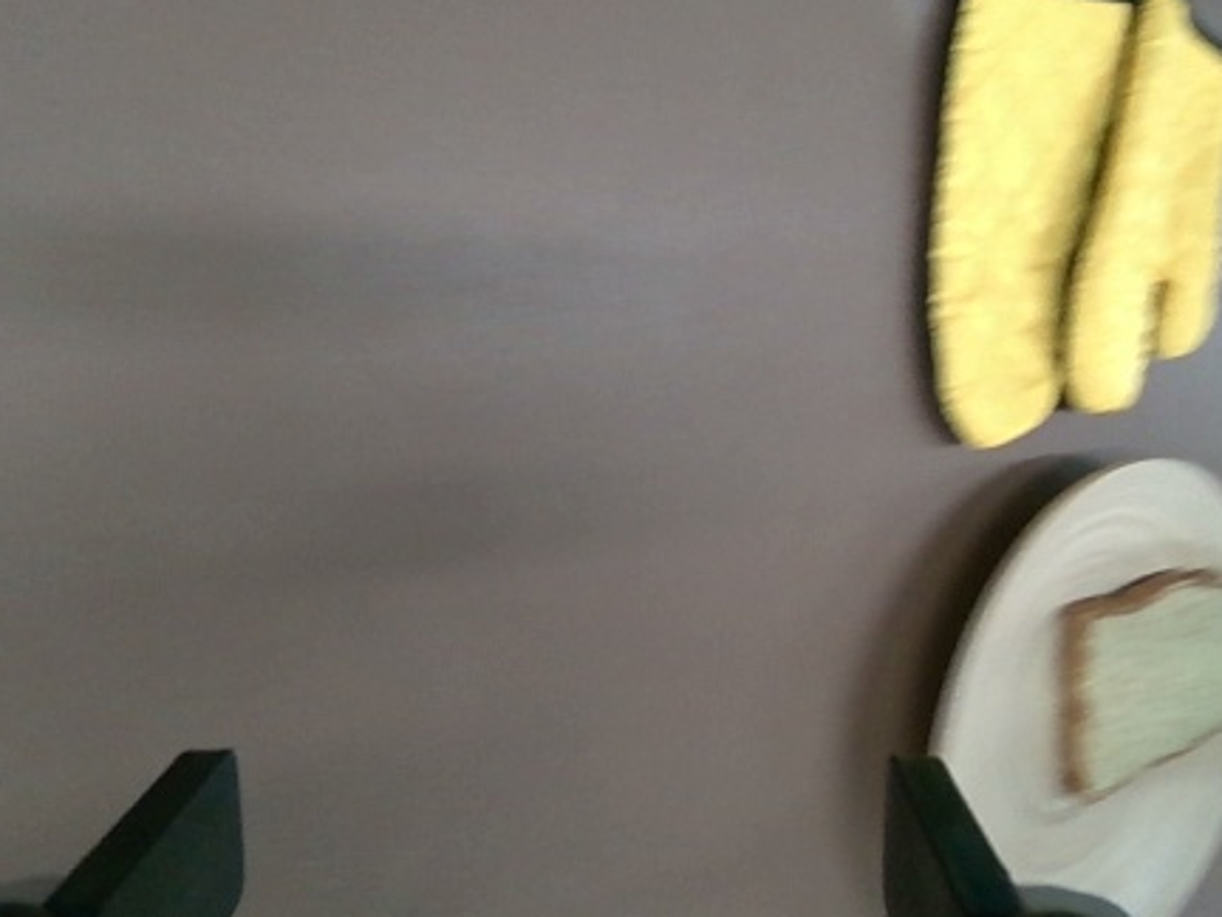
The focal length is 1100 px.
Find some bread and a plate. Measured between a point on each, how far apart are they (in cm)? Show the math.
Bread: at (1161, 655), depth ≈ 62.8 cm
Plate: at (1135, 847), depth ≈ 66.9 cm
Difference in the image plane ≈ 12.8 cm
Depth difference = 66.9 − 62.8 = 4.1 cm
Straight-line distance = √(difference in the image plane² + depth difference²) = √(12.8² + 4.1²) = 13.4 cm
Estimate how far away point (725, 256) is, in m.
0.465
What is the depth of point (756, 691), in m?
0.505
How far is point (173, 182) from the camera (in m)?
0.340
